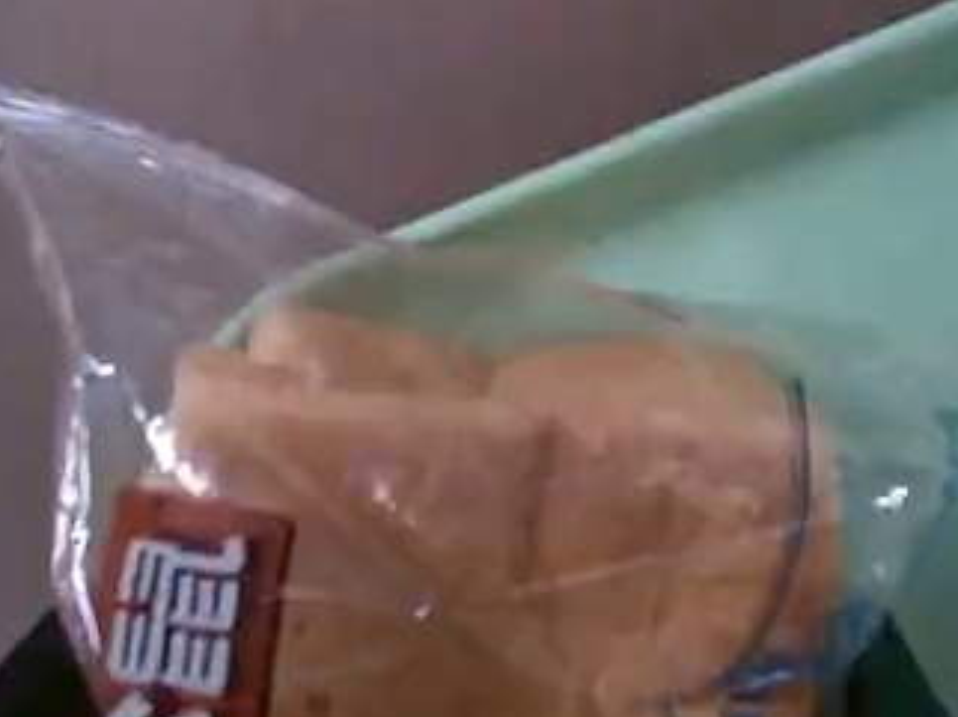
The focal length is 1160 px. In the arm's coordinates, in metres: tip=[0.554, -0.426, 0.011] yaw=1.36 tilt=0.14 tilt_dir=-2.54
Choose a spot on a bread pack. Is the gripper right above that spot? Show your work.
Bread pack: pixel (480, 602)
Going straight down, the gripper lands at: (482, 601)
Gap right in the picture ~ 0.006 m
Gap up in the picture ~ 0.014 m
Picture right, in the arm's axes = (cos(yaw), sin(yaw)) = (cos(1.36), sin(1.36)) = (0.209, 0.978)
Picture up, in the arm's axes = (-sin(yaw), cos(yaw)) = (-0.978, 0.209)
Move = gap right * picture right + gap up * picture up = 0.006 * (0.209, 0.978) + 0.014 * (-0.978, 0.209) = (-0.012, 0.009) m
Goal = tip + move = (0.554, -0.426) + (-0.012, 0.009) = (0.542, -0.417) m
Distance to move = sqrt((-0.012)**2 + 0.009**2) = 0.015 m
Lined up (within 0.02 m)? 0.015 < 0.02, so yes
